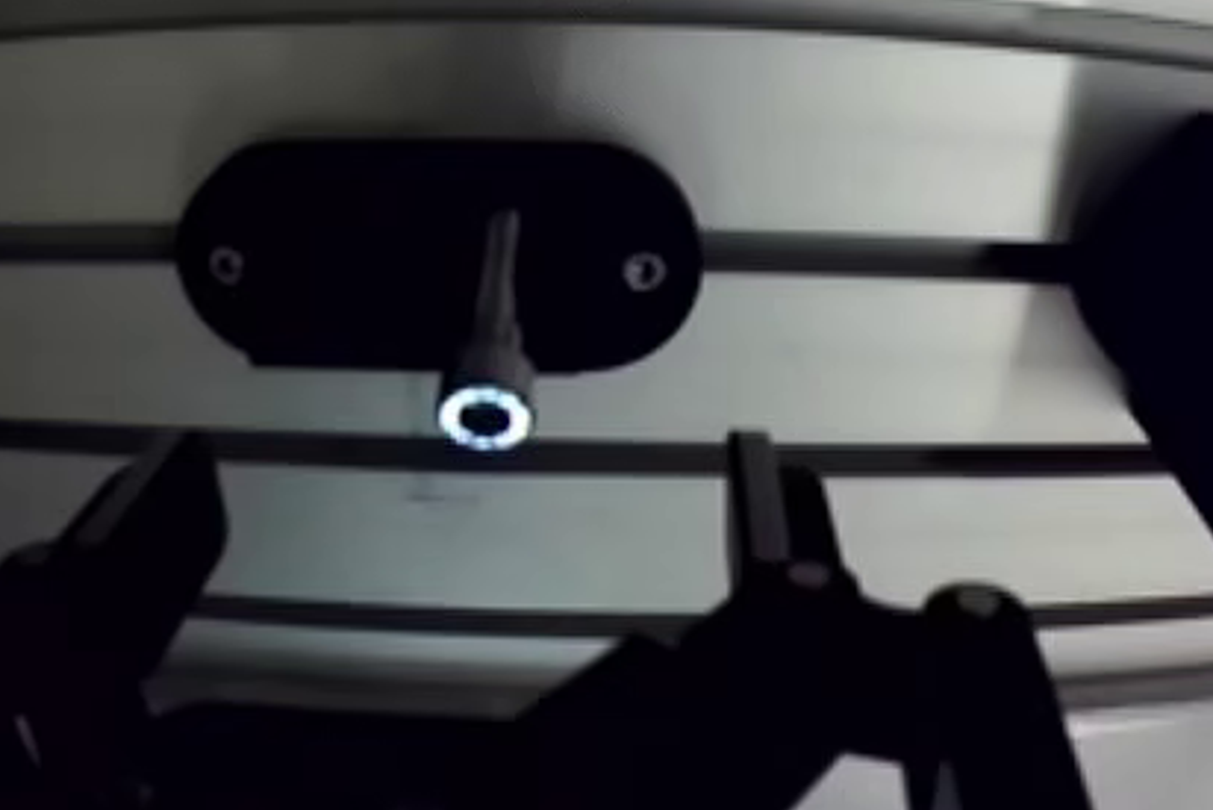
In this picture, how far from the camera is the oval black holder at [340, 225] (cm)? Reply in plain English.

Somewhere near 20.5 centimetres.

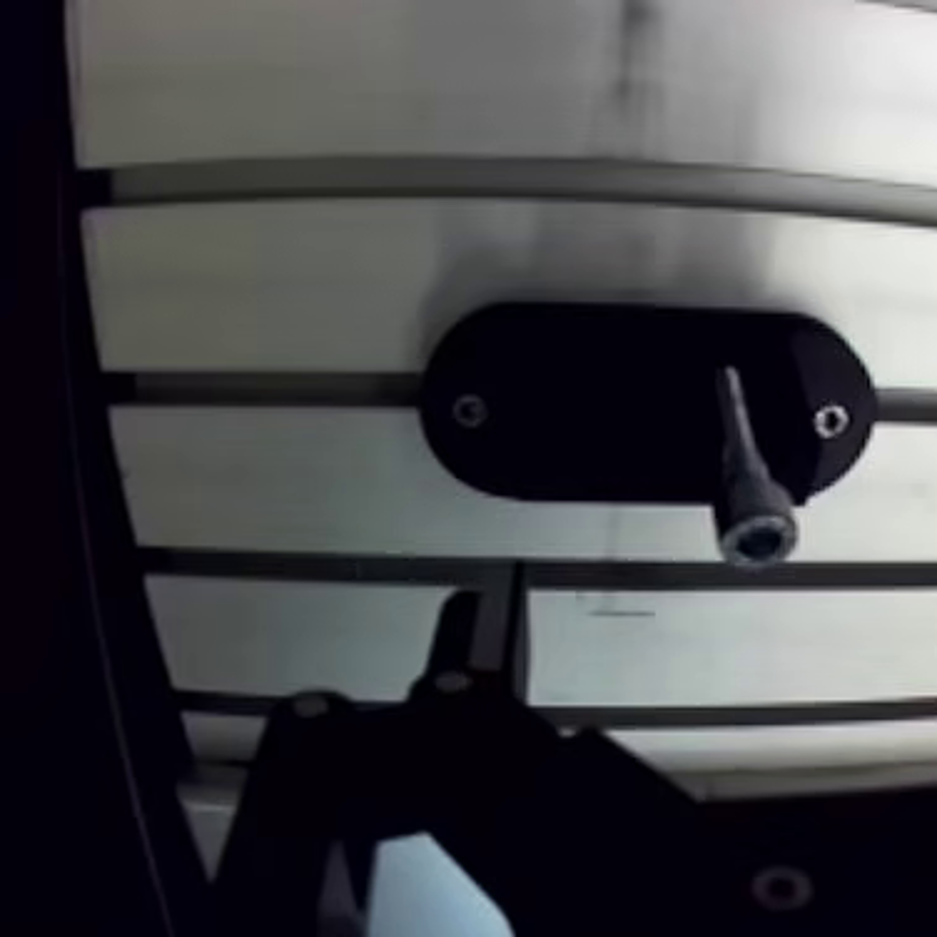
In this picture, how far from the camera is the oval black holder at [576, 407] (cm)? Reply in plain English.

Somewhere near 20.5 centimetres.

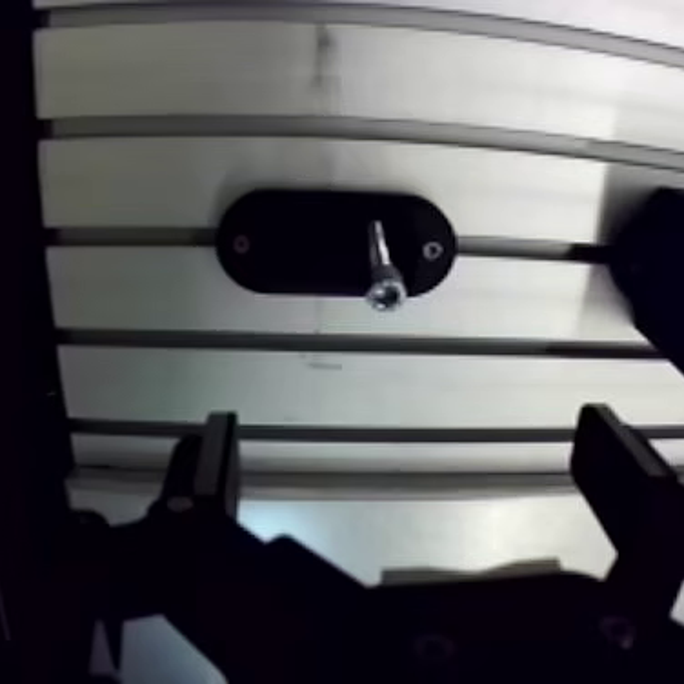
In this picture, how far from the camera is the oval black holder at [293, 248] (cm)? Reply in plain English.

Somewhere near 29.1 centimetres.

